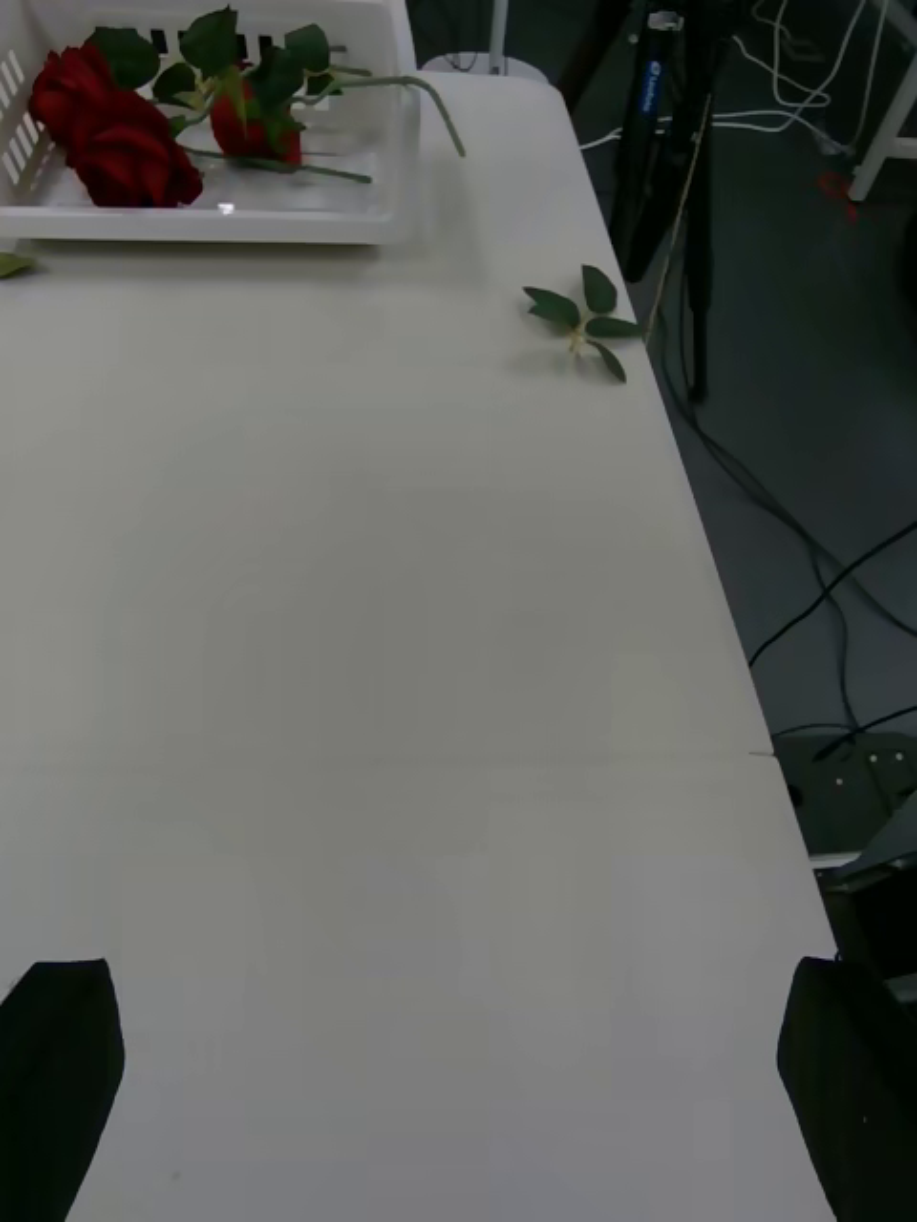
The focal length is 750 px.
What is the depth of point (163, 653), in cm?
41.2
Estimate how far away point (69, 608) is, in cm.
42.5
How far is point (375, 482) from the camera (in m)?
0.497
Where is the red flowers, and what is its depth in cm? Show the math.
Position in the image: (134, 140)
Endpoints: (69, 165), (153, 105)
Span in the image = sqrt((153 - 69)^2 + (165 - 105)^2) = 103 px
Actual span ≈ 8.7 cm
Depth = focal length * actual span / span in the image = 750 * 8.7 / 103 = 63.3 cm
